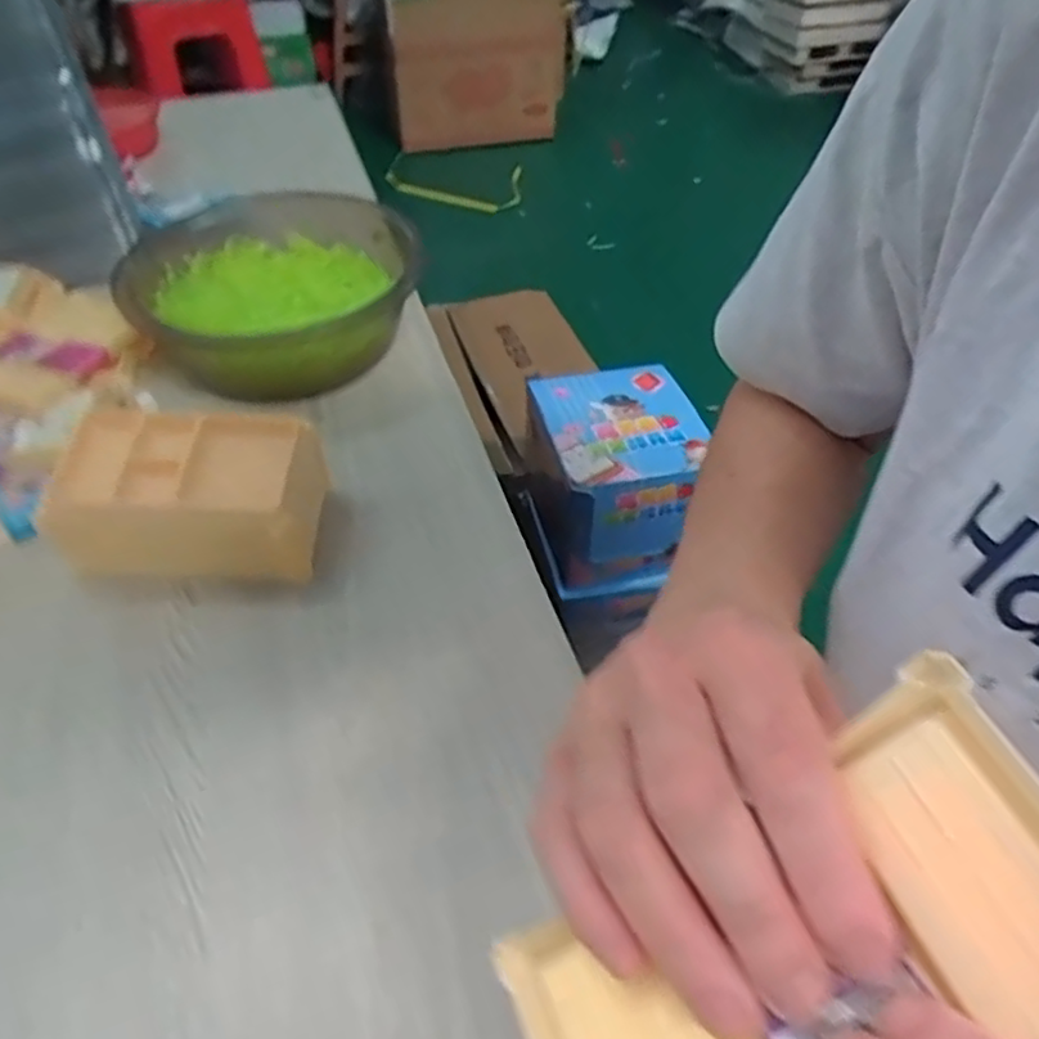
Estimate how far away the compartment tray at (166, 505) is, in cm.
46.2
